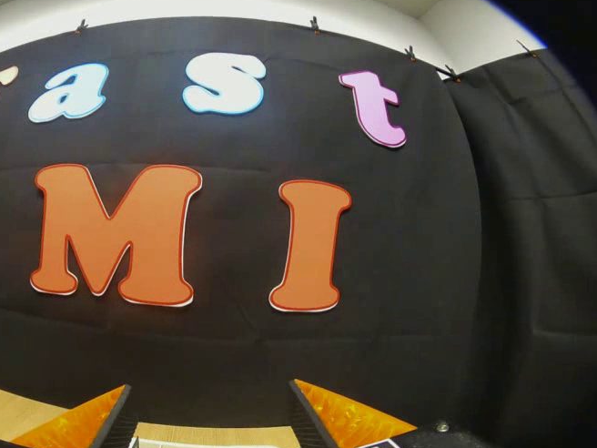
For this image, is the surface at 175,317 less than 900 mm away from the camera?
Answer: yes
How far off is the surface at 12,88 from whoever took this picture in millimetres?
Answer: 416 mm
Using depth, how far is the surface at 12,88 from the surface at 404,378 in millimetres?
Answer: 1386 mm
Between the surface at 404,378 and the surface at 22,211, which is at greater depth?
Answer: the surface at 404,378
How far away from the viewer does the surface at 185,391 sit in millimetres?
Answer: 514 mm
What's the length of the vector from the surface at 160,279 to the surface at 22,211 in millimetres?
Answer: 368 mm
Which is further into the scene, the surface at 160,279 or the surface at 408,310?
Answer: the surface at 408,310
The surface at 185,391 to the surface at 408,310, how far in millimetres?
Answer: 566 mm
